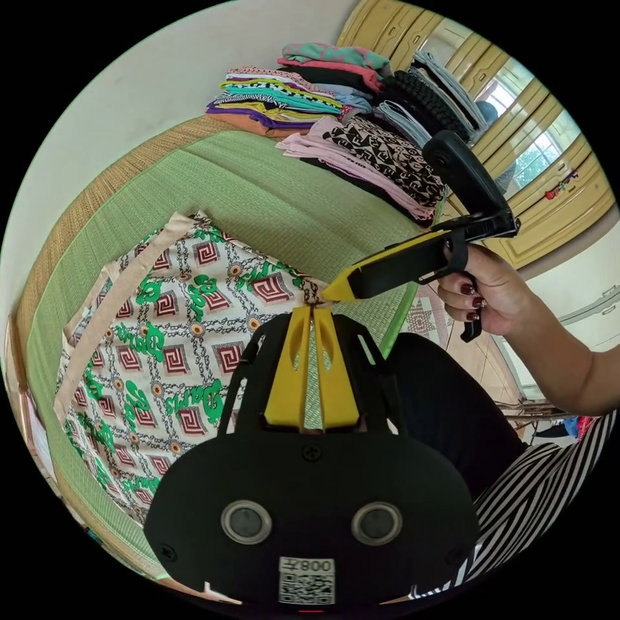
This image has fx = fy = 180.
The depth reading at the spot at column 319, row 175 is 38.5 cm.
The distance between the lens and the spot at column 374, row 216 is 38.4 cm.
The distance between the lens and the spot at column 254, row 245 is 28.9 cm.
